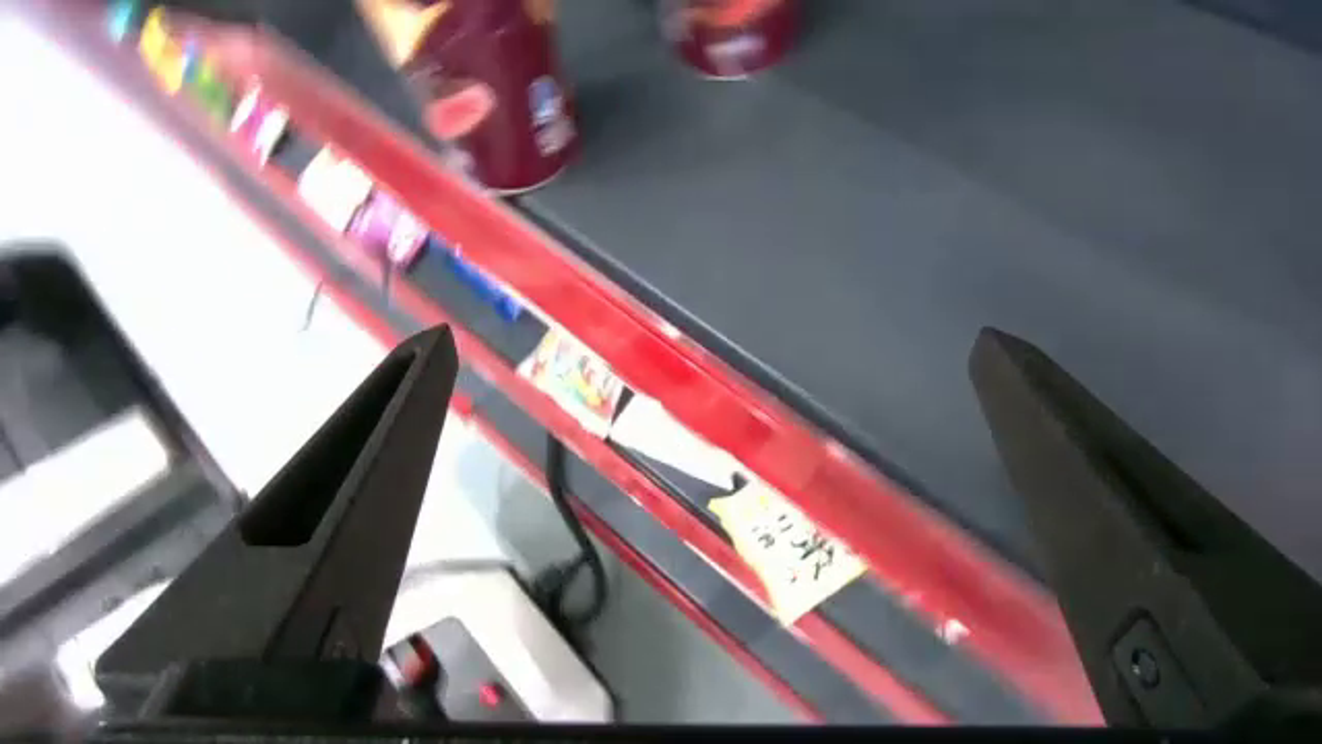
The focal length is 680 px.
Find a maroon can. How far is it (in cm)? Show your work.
Pixel: (732, 38)
Edges: (668, 39), (794, 39)
Size in the image = 794 - 668 = 126 px
Physical size ≈ 6.2 cm
Distance from the camera = focal length · physical size / size in the image = 680 · 6.2 / 126 = 33.5 cm
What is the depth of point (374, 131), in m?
0.35
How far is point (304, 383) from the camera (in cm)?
133.3
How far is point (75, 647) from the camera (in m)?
0.40
